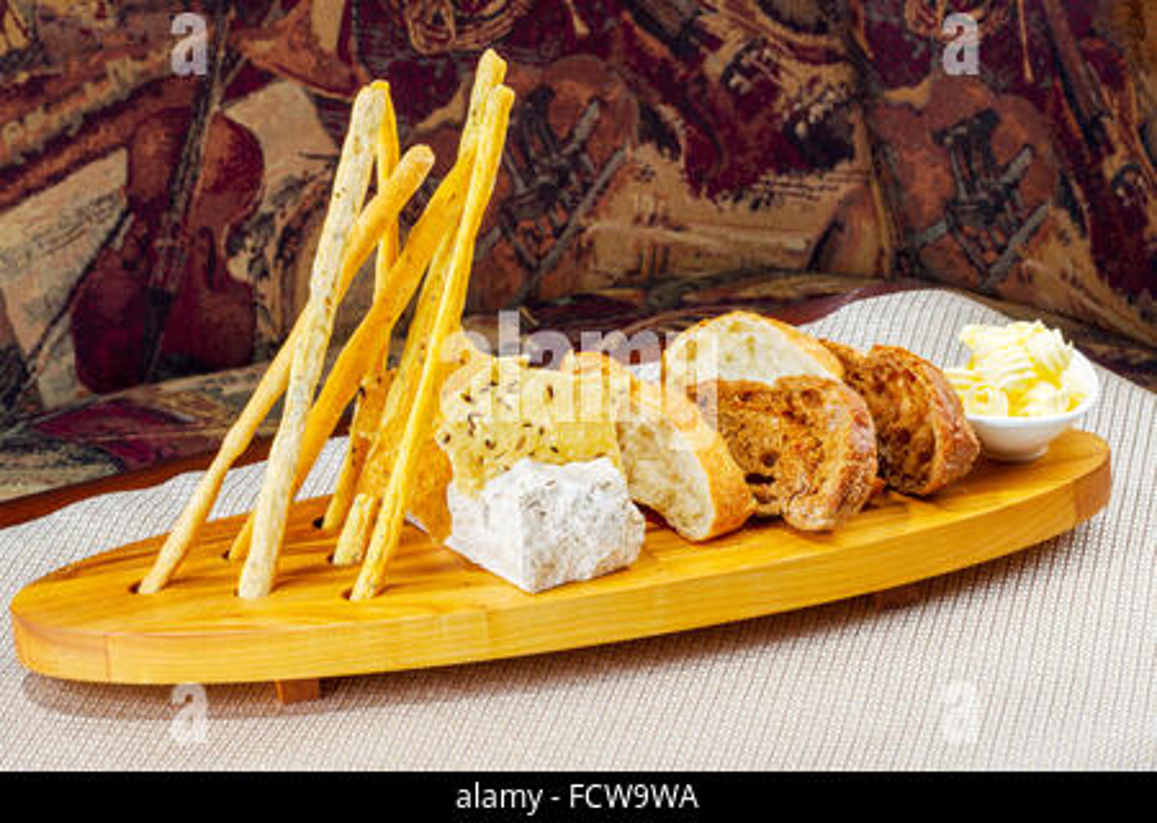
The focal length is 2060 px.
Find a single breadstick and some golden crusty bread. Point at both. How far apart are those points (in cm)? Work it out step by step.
Single breadstick: pixel (433, 356), depth ≈ 79.0 cm
Golden crusty bread: pixel (672, 453), depth ≈ 81.7 cm
Difference in the image plane ≈ 10.0 cm
Depth difference = 81.7 - 79.0 = 2.7 cm
Total distance = √(difference in the image plane² + depth difference²) = √(10.0² + 2.7²) = 10.4 cm
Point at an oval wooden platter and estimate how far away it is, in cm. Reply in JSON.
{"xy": [512, 618], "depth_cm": 76.3}
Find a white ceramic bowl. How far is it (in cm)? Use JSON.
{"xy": [1032, 428], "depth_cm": 86.6}
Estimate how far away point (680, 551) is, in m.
0.805
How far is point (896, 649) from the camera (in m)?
0.813
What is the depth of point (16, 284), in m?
1.144
